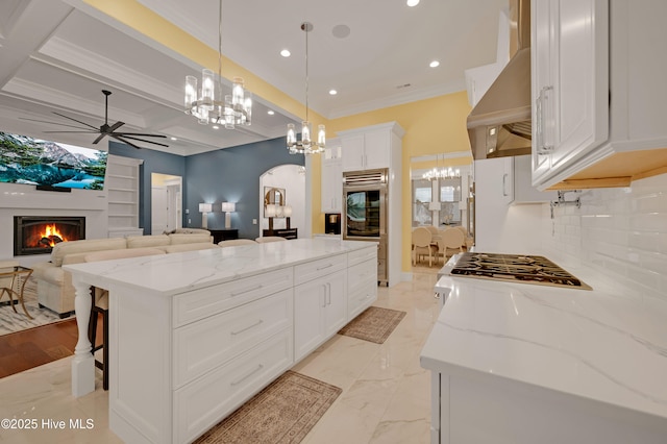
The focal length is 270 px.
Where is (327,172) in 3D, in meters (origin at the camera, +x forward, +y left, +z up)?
(5.55, 0.12, 1.04)

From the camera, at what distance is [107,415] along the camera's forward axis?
1648mm

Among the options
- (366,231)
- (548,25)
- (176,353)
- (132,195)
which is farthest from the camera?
(132,195)

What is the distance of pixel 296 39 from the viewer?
3.35 metres

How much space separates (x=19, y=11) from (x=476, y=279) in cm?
451

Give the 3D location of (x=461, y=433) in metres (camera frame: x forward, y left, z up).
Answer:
(0.63, -0.30, -0.50)

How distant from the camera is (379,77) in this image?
4270mm

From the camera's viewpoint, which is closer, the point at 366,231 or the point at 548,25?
the point at 548,25

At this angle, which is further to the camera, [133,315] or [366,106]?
[366,106]

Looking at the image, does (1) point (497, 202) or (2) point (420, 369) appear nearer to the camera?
(2) point (420, 369)

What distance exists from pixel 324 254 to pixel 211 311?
45.1 inches

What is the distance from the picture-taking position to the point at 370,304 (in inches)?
134

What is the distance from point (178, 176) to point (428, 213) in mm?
8159

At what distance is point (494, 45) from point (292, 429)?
464cm

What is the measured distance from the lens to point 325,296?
2.41 metres

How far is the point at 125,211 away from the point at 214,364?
25.7 ft

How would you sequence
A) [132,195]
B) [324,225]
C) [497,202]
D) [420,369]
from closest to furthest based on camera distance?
[420,369] < [497,202] < [324,225] < [132,195]

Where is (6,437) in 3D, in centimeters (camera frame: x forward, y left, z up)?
(149, 183, -121)

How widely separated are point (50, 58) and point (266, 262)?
418 cm

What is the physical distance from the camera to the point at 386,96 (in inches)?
194

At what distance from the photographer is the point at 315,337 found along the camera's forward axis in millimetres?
2279

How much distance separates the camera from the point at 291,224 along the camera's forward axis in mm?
10000

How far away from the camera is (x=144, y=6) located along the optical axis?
2646 mm
